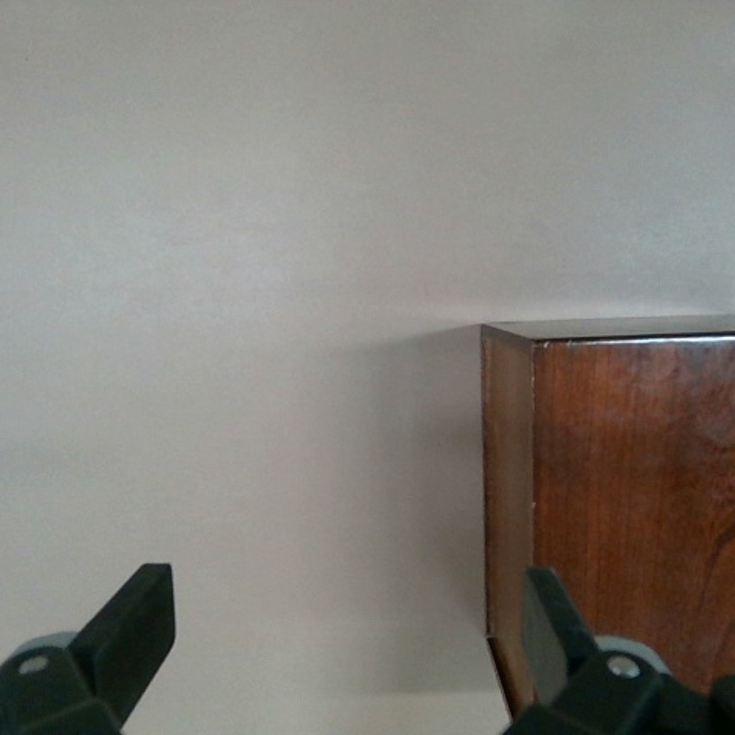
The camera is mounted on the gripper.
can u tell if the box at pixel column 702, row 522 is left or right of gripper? Hmm, right.
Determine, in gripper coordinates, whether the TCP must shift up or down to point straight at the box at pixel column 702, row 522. Shift down.
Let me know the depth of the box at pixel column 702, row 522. Maybe 16.1 inches.
